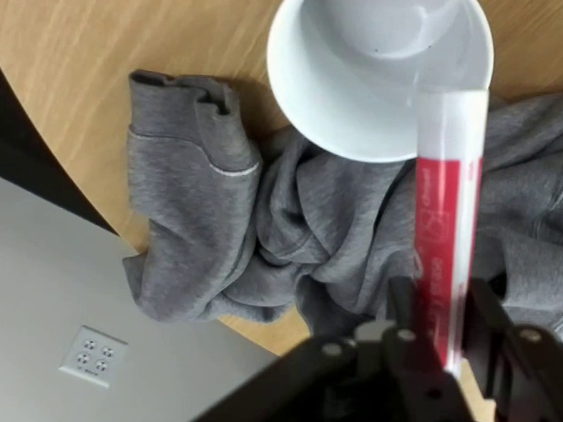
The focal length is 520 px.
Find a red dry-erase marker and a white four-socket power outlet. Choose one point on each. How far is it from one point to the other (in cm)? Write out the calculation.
Red dry-erase marker: pixel (448, 217), depth: about 14.5 cm
White four-socket power outlet: pixel (94, 355), depth: about 137.4 cm
Gap in the image plane: about 72.7 cm
Depth gap = 137.4 - 14.5 = 122.9 cm
Straight-line distance = sqrt(gap in the image plane^2 + depth gap^2) = sqrt(72.7^2 + 122.9^2) = 142.8 cm
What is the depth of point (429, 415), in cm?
9.1
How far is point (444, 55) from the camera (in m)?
0.267
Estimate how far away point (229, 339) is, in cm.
165.3
